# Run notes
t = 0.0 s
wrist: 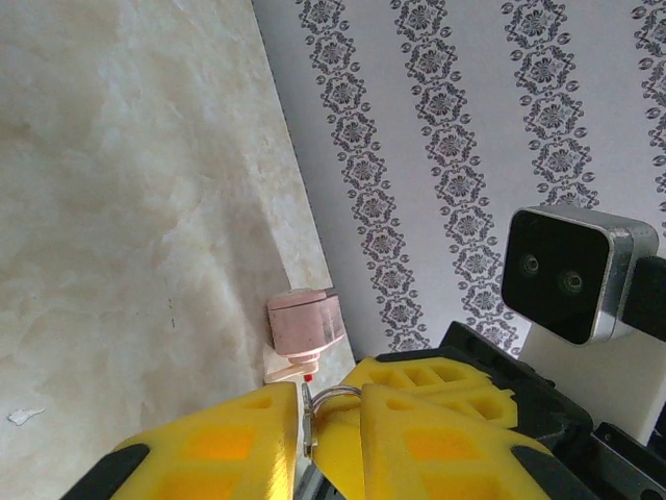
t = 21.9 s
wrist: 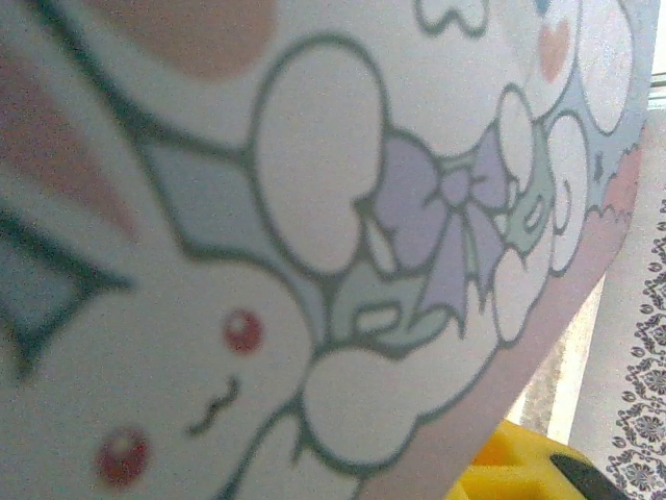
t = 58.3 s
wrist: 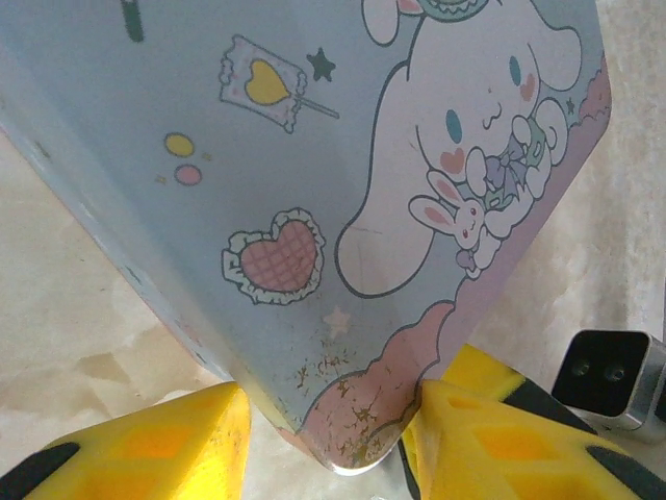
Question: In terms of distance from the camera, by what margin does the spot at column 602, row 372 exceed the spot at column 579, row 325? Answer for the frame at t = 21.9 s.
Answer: 11.2 cm

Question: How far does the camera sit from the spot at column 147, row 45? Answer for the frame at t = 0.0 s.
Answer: 33.8 cm

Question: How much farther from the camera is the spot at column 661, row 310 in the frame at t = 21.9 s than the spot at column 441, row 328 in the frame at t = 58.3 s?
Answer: 44.0 cm

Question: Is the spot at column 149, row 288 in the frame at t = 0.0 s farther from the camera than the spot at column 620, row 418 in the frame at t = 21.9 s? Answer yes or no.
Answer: no

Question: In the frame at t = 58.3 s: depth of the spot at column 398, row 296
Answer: 8.6 cm

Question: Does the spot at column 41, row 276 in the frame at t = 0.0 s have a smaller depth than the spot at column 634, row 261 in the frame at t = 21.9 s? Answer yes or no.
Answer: yes

